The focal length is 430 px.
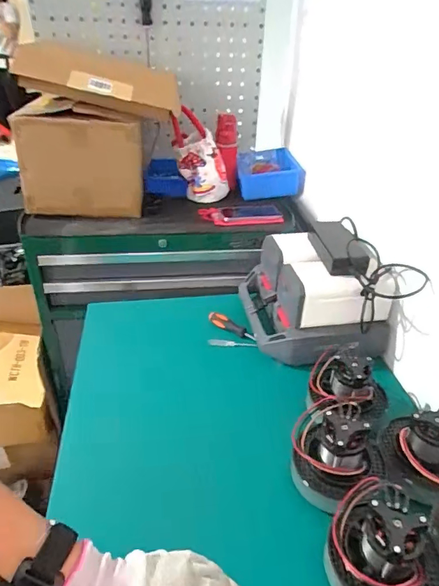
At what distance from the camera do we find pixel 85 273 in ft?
3.405

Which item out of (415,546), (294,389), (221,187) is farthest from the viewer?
(221,187)

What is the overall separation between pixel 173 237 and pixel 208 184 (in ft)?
0.706

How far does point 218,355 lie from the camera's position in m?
1.015

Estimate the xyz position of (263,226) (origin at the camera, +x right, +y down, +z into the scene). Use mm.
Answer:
(111, -167, 1067)

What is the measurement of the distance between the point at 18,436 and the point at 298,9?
66.60 inches

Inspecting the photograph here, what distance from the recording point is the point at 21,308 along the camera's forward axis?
138.1 cm

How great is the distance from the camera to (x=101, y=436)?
1.097 metres

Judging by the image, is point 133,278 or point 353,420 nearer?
point 353,420

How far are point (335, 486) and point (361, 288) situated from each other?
343 mm

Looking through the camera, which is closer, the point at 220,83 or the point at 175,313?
the point at 175,313

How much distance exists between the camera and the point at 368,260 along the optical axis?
2.582 ft

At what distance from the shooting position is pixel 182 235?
1.038 m

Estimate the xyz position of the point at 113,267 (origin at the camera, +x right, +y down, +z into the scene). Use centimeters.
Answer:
(-25.8, -6.1, 103.4)

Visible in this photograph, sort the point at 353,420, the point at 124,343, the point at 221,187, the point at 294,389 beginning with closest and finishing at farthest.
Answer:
1. the point at 353,420
2. the point at 294,389
3. the point at 124,343
4. the point at 221,187

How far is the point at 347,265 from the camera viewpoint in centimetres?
78.9

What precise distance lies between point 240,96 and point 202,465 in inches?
41.26

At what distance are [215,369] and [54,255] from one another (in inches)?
18.11

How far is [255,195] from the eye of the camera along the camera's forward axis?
3.996 feet

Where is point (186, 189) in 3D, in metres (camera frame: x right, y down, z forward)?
(-0.092, -0.282, 1.163)

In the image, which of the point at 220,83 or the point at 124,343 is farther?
the point at 220,83

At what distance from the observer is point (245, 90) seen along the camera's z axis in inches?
49.28

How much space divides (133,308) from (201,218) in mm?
287
